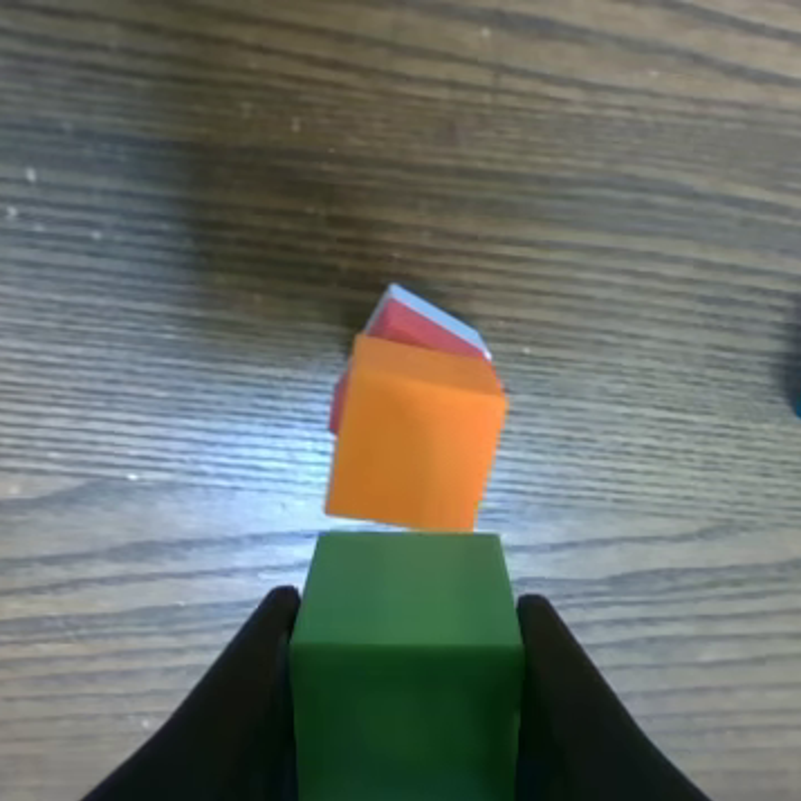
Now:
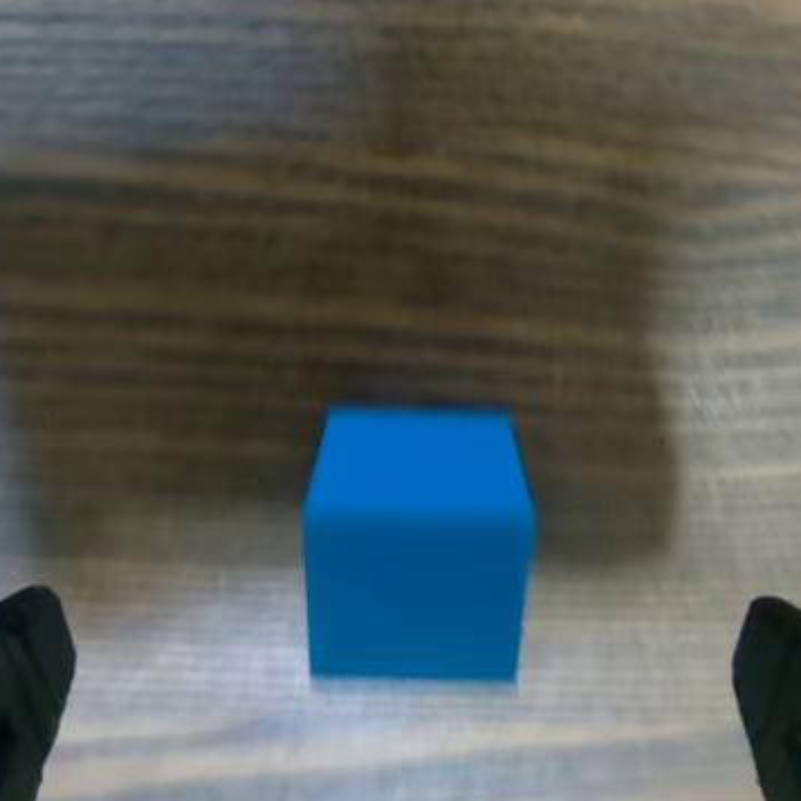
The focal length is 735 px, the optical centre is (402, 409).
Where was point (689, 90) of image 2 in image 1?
out of view
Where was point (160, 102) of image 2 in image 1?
[790, 164]
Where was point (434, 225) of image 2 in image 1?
out of view
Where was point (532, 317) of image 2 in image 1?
out of view
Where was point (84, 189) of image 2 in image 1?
[740, 202]
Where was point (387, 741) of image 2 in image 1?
[791, 541]
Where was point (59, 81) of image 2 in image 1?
[747, 150]
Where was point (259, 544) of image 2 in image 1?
[761, 404]
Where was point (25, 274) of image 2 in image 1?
[695, 242]
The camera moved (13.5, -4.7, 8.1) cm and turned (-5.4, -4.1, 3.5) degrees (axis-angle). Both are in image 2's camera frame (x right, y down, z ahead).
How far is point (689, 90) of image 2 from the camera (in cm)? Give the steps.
In image 1: out of view, so can't triangulate
Depth by eye ≈ 8.8 cm
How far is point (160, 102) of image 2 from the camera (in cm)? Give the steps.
In image 1: (790, 164)
Lens distortion: small
Corrected for the turn = (790, 164) rotated by (5.4, 4.1, -3.5) degrees = (858, 45)
Disparity in x = 858 − 160 = 698 px
Pixels from centre = 858 − 402 = 456 px
Depth = (focal length × move right − pixels from centre × move ahead) ÷ disparity = (735 × 13.5 − 456 × 8.1) ÷ 698 = (9922.5 − 3693.6) ÷ 698 = 6228.9 ÷ 698 = 8.9 cm
